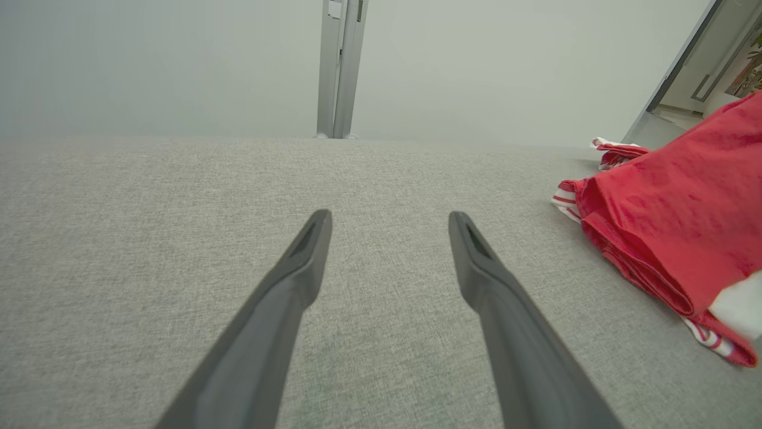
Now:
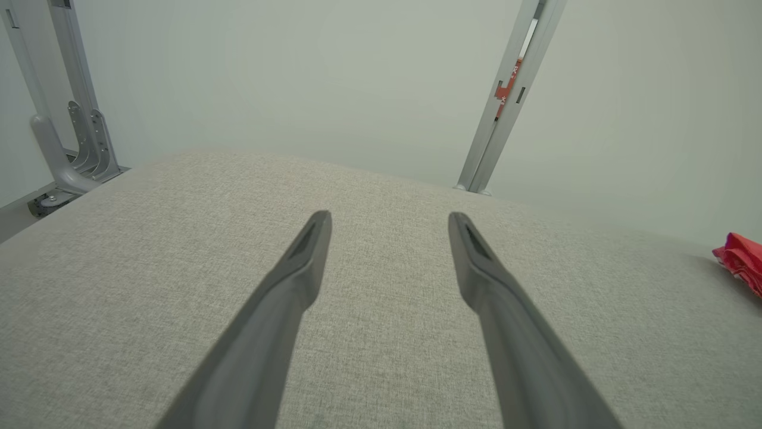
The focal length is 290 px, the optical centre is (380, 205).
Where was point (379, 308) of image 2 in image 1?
[69, 390]
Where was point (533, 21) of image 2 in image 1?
out of view
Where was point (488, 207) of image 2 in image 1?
[324, 152]
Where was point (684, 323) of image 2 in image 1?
[555, 240]
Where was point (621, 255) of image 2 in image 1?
[482, 176]
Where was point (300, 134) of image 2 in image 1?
[78, 104]
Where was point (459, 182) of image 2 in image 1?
[319, 130]
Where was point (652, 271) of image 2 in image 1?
[515, 187]
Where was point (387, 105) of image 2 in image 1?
[192, 43]
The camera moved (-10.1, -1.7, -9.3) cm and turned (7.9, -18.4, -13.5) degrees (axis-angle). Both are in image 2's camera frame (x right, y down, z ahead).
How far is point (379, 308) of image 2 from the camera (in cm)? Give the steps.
Same point in image 1: (69, 390)
Lens distortion: too large to triangulate
Estimated depth ~ 22.5 cm
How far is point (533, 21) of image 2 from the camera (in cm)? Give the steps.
Same point in image 1: out of view, so can't triangulate
Estimated depth ~ 57.0 cm
